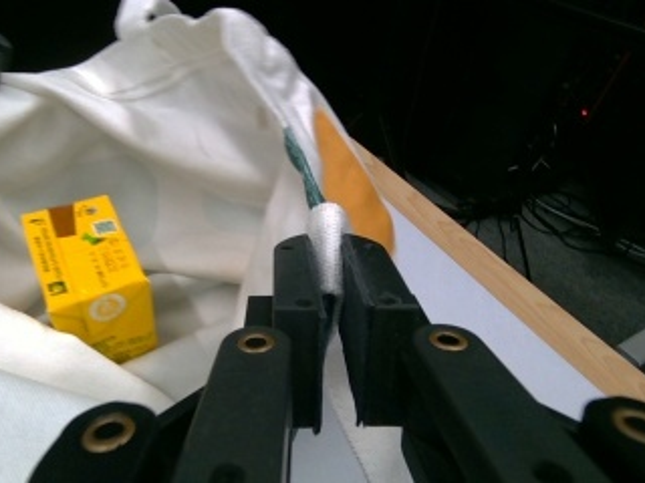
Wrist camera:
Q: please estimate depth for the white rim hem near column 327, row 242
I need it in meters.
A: Roughly 0.113 meters.
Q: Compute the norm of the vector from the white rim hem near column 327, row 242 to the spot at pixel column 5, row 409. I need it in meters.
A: Roughly 0.150 meters.
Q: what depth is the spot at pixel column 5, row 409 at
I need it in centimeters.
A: Roughly 16.2 centimeters.
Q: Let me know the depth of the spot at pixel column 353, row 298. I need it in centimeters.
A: Roughly 8.8 centimeters.
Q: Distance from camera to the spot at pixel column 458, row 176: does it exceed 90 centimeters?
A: Yes.
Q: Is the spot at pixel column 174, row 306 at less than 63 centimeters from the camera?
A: Yes.
